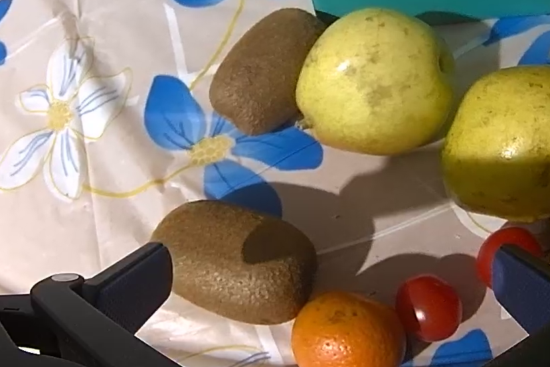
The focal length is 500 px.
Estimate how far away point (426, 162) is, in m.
0.23
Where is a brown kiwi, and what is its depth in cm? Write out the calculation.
Pixel: (252, 90)
Edge pixels: (244, 132), (282, 9)
Span in the image = sqrt((282 - 244)^2 + (132 - 9)^2) = 129 px
True span ≈ 6.1 cm
Distance = focal length * true span / span in the image = 500 * 6.1 / 129 = 23.6 cm
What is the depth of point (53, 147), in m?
0.26
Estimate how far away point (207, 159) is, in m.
0.24
